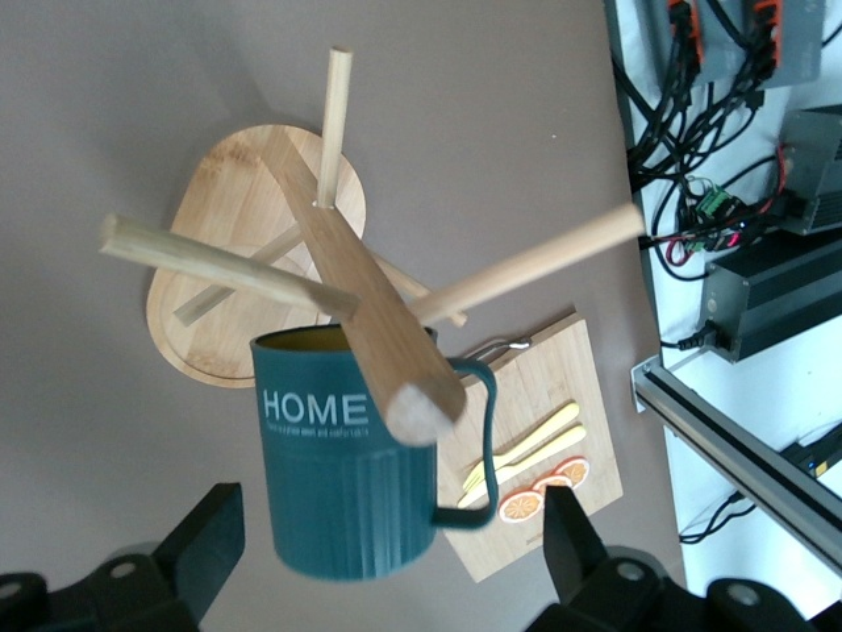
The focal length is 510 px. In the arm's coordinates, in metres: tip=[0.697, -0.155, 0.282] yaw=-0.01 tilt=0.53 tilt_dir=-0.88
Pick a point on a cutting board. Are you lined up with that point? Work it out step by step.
Cutting board: at (545, 375)
Spot straight below the gripper: (364, 445)
Error right in the picture ~ 0.249 m
Error up in the picture ~ -0.176 m (measured parallel to the ground, though from here the point appears above the landing spot)
Picture right, in the arm's axes = (cos(yaw), sin(yaw)) = (cos(-0.01), sin(-0.01)) = (1.000, -0.010)
Picture up, in the arm's axes = (-sin(yaw), cos(yaw)) = (0.010, 1.000)
Move = error right * picture right + error up * picture up = 0.249 * (1.000, -0.010) + (-0.176) * (0.010, 1.000) = (0.247, -0.178) m
New position = tip + move = (0.697, -0.155) + (0.247, -0.178) = (0.944, -0.333) m
Length of the move = sqrt(0.247**2 + (-0.178)**2) = 0.304 m
Lined up (within 0.02 m)? 0.304 >= 0.02, so no
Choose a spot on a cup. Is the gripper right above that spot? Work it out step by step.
Cup: at (355, 512)
Spot straight below the gripper: (364, 445)
Error right in the picture ~ -0.007 m
Error up in the picture ~ -0.027 m
Picture right, in the arm's axes = (cos(yaw), sin(yaw)) = (cos(-0.01), sin(-0.01)) = (1.000, -0.010)
Picture up, in the arm's axes = (-sin(yaw), cos(yaw)) = (0.010, 1.000)
Move = error right * picture right + error up * picture up = -0.007 * (1.000, -0.010) + (-0.027) * (0.010, 1.000) = (-0.007, -0.027) m
New position = tip + move = (0.697, -0.155) + (-0.007, -0.027) = (0.690, -0.182) m
Length of the move = sqrt((-0.007)**2 + (-0.027)**2) = 0.028 m
Lined up (within 0.02 m)? 0.028 >= 0.02, so no
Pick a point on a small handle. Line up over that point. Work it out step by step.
Small handle: at (449, 516)
Spot straight below the gripper: (364, 445)
Error right in the picture ~ 0.035 m
Error up in the picture ~ -0.051 m
Picture right, in the arm's axes = (cos(yaw), sin(yaw)) = (cos(-0.01), sin(-0.01)) = (1.000, -0.010)
Picture up, in the arm's axes = (-sin(yaw), cos(yaw)) = (0.010, 1.000)
Move = error right * picture right + error up * picture up = 0.035 * (1.000, -0.010) + (-0.051) * (0.010, 1.000) = (0.034, -0.051) m
New position = tip + move = (0.697, -0.155) + (0.034, -0.051) = (0.731, -0.206) m
Length of the move = sqrt(0.034**2 + (-0.051)**2) = 0.061 m
Lined up before the move (within 0.02 m)? 0.061 >= 0.02, so no
